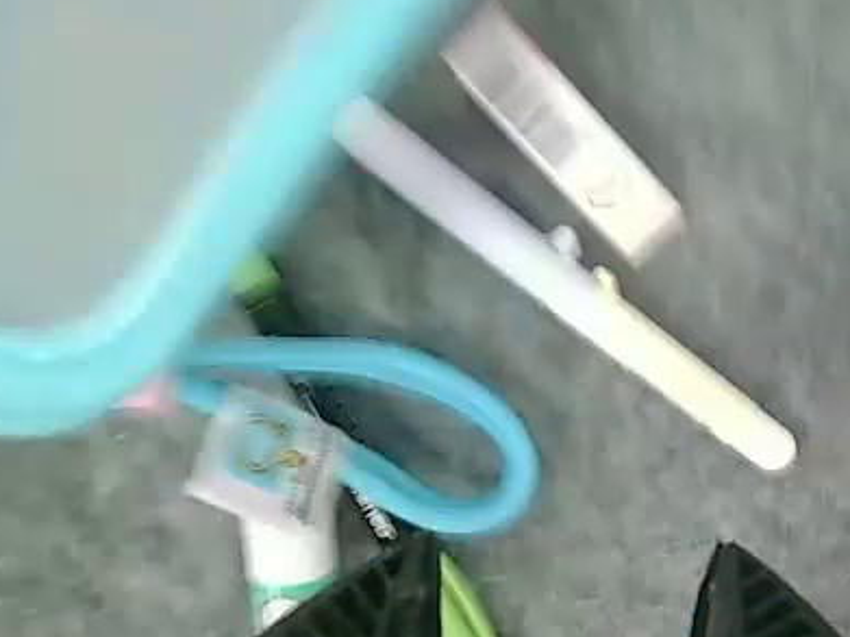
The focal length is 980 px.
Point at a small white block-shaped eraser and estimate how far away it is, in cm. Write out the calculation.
Position in the image: (561, 131)
Endpoints: (463, 28), (661, 242)
Apparent span = sqrt((661 - 463)^2 + (242 - 28)^2) = 292 px
True span: about 6.6 cm
Depth = focal length * true span / apparent span = 980 * 6.6 / 292 = 22.2 cm
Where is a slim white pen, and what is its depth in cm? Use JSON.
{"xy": [575, 298], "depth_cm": 23.0}
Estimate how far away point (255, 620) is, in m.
0.250
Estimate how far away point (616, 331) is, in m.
0.233
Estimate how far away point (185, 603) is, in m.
0.249
